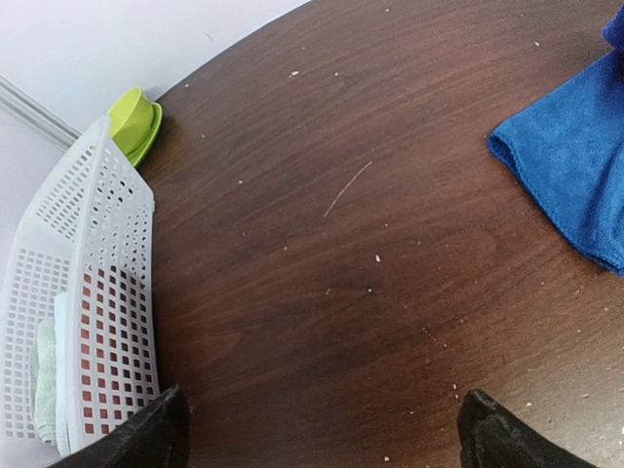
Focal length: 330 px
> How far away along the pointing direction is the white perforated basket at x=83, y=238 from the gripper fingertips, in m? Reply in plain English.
Around 0.112 m forward.
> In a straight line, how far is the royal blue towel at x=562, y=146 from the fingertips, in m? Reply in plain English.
About 0.221 m.
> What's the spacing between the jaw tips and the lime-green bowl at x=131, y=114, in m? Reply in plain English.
0.429 m.
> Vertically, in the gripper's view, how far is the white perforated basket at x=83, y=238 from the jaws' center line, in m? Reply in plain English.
Looks like 0.011 m up.
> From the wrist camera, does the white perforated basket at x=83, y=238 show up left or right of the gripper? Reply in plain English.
The white perforated basket at x=83, y=238? left.
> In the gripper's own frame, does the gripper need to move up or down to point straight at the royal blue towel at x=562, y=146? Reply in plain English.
It's up.
